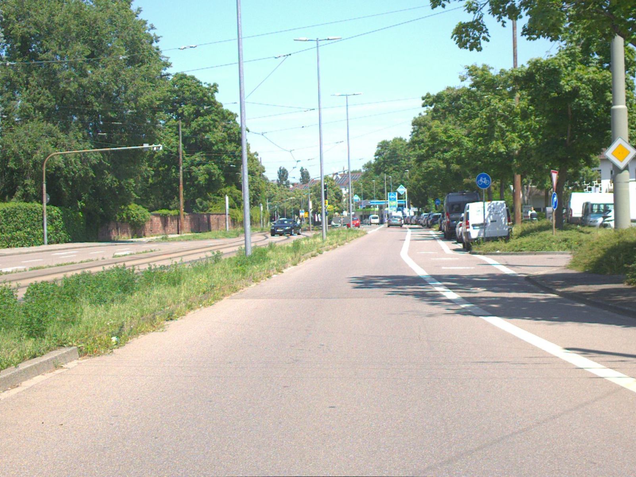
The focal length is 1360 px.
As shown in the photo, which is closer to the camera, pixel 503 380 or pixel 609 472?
pixel 609 472

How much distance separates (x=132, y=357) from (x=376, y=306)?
7.67 m

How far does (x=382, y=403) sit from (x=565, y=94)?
128 ft

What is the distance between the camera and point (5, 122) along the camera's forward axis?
230ft

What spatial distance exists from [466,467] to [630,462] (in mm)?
1021

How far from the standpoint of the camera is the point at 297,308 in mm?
20939

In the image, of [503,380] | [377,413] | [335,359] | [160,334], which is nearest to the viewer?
[377,413]

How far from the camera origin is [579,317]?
19.3 metres

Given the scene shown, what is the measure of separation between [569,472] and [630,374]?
4878mm

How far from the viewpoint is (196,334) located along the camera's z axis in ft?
55.3

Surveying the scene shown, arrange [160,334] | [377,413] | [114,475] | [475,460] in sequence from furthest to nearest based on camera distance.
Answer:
[160,334] > [377,413] > [475,460] > [114,475]

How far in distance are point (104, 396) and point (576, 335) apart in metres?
7.25

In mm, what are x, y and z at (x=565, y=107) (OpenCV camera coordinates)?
(9093, -4778, 50157)

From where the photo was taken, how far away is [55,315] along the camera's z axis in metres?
14.5

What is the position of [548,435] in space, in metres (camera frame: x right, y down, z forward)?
(1.59, 1.35, 9.39)

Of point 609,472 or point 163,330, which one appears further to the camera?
point 163,330

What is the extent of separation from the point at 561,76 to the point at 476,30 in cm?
2084

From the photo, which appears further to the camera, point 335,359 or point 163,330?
point 163,330

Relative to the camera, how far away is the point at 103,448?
8.90 metres

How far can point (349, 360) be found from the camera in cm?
1389

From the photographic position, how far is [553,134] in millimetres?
51686

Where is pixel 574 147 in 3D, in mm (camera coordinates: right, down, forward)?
(9315, -3287, 49556)

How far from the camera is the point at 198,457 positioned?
28.5 ft
